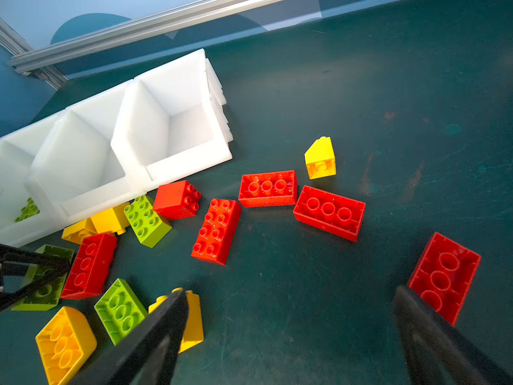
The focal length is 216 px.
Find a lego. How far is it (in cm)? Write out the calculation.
Pixel: (218, 229)
Edges: (202, 225), (233, 235)
Span in pixels = √((233 - 202)² + (235 - 225)²) = 33 px
True span ≈ 3.6 cm
Depth = focal length · true span / span in pixels = 216 · 3.6 / 33 = 23.6 cm
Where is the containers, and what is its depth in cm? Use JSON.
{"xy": [186, 165], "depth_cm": 27.9}
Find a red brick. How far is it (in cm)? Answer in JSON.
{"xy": [445, 276], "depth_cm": 16.4}
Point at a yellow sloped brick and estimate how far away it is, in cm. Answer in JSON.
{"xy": [319, 158], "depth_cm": 23.6}
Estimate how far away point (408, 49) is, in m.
0.343
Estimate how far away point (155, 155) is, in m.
0.314
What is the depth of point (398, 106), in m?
0.287
